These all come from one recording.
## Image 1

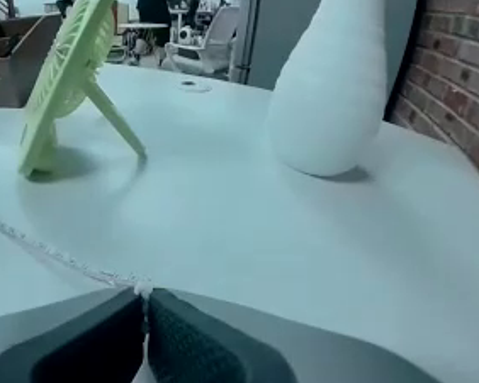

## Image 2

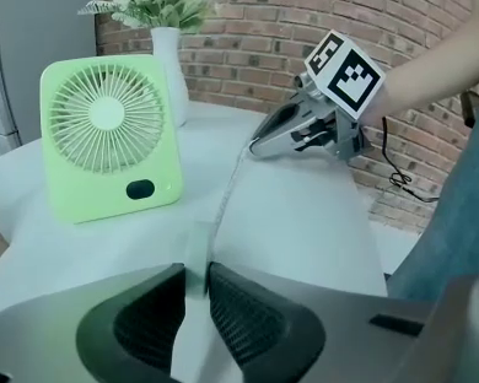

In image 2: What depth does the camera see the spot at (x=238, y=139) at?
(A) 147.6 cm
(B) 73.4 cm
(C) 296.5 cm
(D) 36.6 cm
(D) 36.6 cm

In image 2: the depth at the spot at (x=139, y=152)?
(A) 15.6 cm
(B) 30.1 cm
(A) 15.6 cm

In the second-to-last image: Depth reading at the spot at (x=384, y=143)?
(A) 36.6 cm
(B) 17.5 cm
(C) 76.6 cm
(A) 36.6 cm

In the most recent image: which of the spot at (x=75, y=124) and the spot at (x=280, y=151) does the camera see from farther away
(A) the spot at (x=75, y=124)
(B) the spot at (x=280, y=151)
(B) the spot at (x=280, y=151)

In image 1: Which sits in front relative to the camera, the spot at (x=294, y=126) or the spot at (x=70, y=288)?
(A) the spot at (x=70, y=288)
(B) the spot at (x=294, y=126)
(A) the spot at (x=70, y=288)

